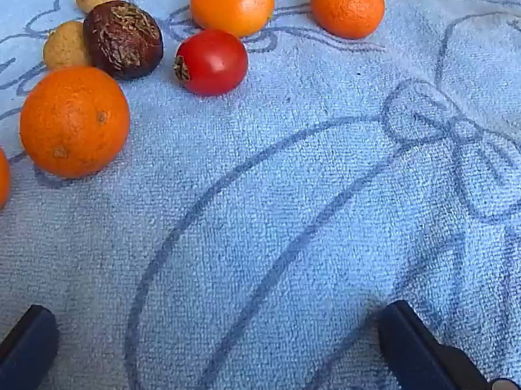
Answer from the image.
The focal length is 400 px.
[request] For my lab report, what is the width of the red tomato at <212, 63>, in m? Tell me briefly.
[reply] Probably around 0.029 m.
